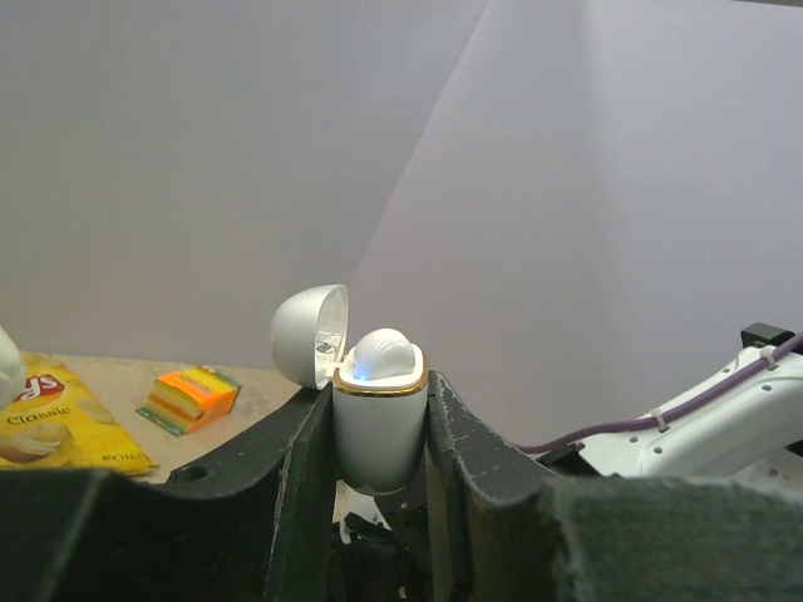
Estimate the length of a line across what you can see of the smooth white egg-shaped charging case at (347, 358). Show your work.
Real size ≈ 5.1 cm
Edges: (307, 290), (415, 470)
Size in the image = √((415 - 307)² + (470 - 290)²) = 210 px
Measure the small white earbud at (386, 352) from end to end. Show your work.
Real size ≈ 1.5 cm
Edges: (353, 359), (413, 348)
Size in the image = √((413 - 353)² + (359 - 348)²) = 61 px
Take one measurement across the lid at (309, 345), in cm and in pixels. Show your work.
Real size ≈ 2.4 cm
Edges: (309, 289), (309, 386)
Size in the image = 386 - 289 = 97 px
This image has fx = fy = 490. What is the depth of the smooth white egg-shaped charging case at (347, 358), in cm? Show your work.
Distance = focal length × real size / size in the image = 490 × 5.1 / 210 = 11.9 cm
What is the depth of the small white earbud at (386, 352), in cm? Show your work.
Distance = focal length × real size / size in the image = 490 × 1.5 / 61 = 12.0 cm
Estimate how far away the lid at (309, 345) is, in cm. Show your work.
Distance = focal length × real size / size in the image = 490 × 2.4 / 97 = 12.1 cm
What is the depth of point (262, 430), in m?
0.10
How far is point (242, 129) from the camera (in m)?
0.72
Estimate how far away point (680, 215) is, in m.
0.74
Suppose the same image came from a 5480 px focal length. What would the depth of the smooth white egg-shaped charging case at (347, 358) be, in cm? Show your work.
Distance = focal length × real size / size in the image = 5480 × 5.1 / 210 = 133.1 cm
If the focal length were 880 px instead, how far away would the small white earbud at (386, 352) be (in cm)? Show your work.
Distance = focal length × real size / size in the image = 880 × 1.5 / 61 = 21.6 cm
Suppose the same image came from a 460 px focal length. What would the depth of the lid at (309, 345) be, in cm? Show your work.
Distance = focal length × real size / size in the image = 460 × 2.4 / 97 = 11.4 cm
